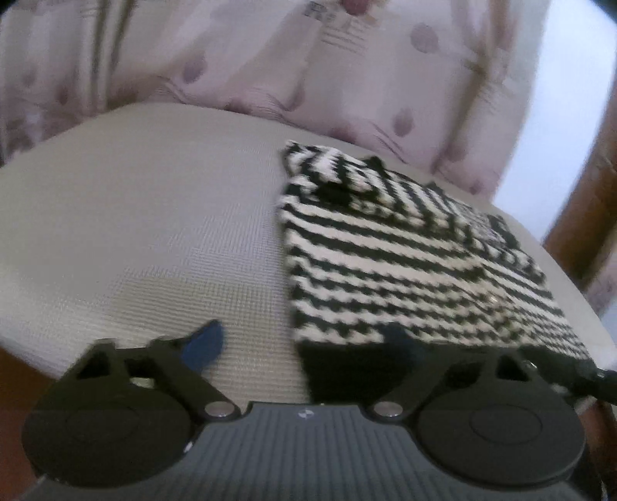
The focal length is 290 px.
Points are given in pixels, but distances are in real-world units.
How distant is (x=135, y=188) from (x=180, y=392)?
0.792 ft

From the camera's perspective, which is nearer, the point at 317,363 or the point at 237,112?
the point at 317,363

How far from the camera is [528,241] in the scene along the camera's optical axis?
2.039 feet

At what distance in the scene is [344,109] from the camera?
0.591m

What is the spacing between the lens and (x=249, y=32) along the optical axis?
47.2 cm

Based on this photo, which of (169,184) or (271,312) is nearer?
(271,312)

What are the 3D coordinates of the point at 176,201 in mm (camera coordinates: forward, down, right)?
(241, -54, -115)

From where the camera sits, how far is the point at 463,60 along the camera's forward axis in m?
0.499

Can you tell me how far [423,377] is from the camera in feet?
0.237

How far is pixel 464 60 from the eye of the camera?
500 millimetres

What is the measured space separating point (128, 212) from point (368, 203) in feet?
0.815

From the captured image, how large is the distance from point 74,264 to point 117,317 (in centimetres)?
6.1

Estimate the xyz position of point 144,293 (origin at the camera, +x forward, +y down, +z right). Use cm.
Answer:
(15.7, 2.0, -9.6)

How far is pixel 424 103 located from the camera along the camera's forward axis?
590 mm

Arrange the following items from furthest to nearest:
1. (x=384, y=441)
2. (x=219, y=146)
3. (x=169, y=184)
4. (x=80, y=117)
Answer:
(x=80, y=117) > (x=219, y=146) > (x=169, y=184) > (x=384, y=441)

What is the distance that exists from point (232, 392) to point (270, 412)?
8.0cm

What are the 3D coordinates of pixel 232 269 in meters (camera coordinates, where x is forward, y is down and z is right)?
(0.195, 0.006, -0.049)

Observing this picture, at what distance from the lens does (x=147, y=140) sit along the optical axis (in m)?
0.337

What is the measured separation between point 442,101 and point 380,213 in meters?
0.504

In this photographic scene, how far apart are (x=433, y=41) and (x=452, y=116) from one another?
205mm

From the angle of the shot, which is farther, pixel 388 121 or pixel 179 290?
pixel 388 121

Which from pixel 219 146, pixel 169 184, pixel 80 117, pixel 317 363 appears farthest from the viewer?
pixel 80 117

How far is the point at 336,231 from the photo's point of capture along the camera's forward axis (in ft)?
0.862
